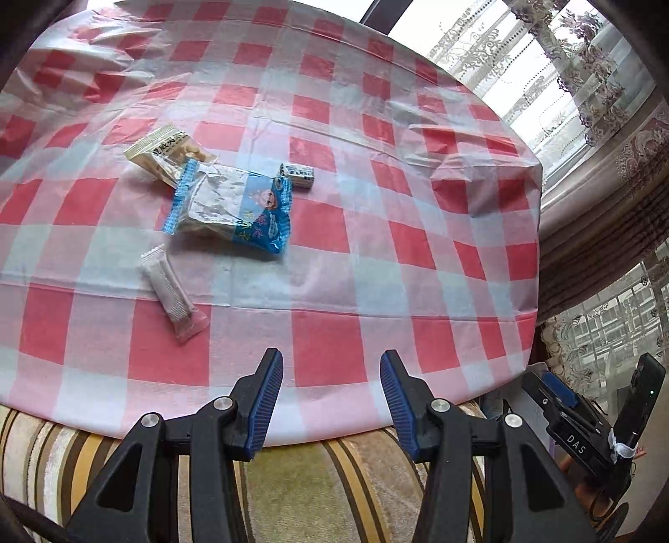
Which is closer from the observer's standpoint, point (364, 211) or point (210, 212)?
point (210, 212)

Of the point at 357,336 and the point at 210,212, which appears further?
the point at 357,336

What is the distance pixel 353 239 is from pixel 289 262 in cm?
7.0

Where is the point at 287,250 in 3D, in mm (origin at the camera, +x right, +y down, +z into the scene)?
(-34, -31, 203)

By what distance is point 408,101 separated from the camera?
1.212 feet

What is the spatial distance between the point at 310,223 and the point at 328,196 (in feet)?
0.154

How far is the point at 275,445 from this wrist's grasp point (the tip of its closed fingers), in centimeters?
6.8

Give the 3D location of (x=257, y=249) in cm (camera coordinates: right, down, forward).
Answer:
(-5.6, -3.1, 19.2)

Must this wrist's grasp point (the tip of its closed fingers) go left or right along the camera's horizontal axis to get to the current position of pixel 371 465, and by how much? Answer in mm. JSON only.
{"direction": "right", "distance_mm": 25}

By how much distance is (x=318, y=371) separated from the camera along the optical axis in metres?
0.173

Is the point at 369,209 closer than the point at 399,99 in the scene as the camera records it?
Yes

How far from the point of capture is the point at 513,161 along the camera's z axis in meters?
0.301

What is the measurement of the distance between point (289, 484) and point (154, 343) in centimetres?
11.7

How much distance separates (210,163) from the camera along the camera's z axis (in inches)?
8.07

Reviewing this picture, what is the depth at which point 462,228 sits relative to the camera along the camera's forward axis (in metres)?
0.343

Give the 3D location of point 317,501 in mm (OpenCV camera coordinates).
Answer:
(-6, 110, 100)

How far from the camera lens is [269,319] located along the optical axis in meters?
0.174

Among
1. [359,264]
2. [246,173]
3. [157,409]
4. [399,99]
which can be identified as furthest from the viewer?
[399,99]

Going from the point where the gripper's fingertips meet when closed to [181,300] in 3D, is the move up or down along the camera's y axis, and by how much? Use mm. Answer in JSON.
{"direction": "up", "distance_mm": 27}

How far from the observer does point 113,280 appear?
0.439 feet

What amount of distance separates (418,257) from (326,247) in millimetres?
111

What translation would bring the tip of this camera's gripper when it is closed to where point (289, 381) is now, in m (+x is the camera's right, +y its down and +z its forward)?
(-0.027, 0.026, 0.031)

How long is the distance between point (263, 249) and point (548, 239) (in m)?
1.188

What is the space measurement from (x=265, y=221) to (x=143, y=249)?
0.097m

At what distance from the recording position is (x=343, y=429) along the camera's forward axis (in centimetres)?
15.6

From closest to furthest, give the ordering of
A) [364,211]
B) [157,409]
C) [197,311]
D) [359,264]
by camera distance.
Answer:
1. [157,409]
2. [197,311]
3. [359,264]
4. [364,211]

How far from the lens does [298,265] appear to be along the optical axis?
202 mm
